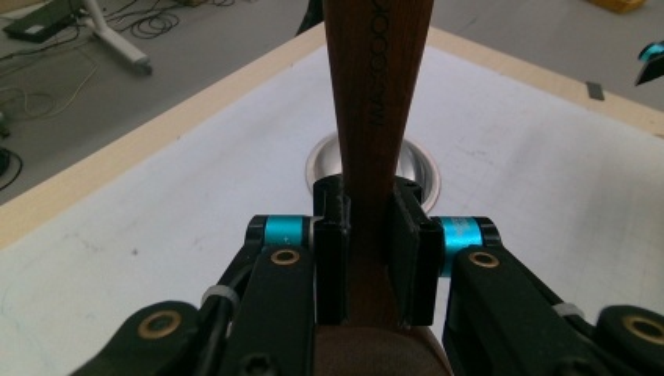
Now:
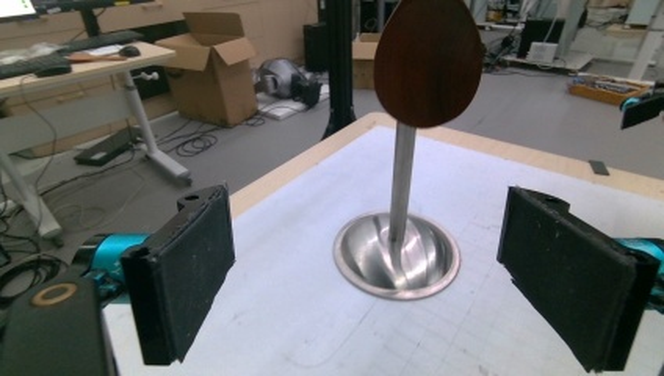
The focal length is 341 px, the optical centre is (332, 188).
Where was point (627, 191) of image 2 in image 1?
[618, 121]
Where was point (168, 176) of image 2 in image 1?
[123, 61]
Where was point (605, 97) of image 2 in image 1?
[608, 3]
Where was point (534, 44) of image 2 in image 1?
out of view
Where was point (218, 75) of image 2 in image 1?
out of view
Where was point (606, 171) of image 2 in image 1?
[602, 96]
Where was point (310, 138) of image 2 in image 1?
[287, 28]
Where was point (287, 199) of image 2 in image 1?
[255, 107]
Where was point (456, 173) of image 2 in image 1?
[446, 87]
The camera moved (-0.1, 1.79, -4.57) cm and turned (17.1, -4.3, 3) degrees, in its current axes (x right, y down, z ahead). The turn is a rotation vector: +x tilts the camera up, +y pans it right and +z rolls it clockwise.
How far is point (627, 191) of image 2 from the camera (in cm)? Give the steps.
Match in image 1: (618, 121)
Lens distortion: small
Without the rotation = (618, 121) rotated by (-17.1, 4.3, -3) degrees = (656, 206)
Disparity in x = 656 - 627 = 29 px
Pixels from centre = 656 - 332 = 324 px
Depth = (focal length × move right - pixels from centre × move ahead) / disparity = (341 × (-0.1) - 324 × (-4.57)) / 29 = (-34.1 - (-1480.68)) / 29 = 1446.58 / 29 = 49.9 cm
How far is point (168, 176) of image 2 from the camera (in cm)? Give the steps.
Match in image 1: (123, 61)
Lens distortion: small
Without the rotation = (123, 61) rotated by (-17.1, 4.3, -3) degrees = (164, 180)
Disparity in x = 164 - 168 = -4 px, too small to triangulate
Depth ≈ 178.1 cm
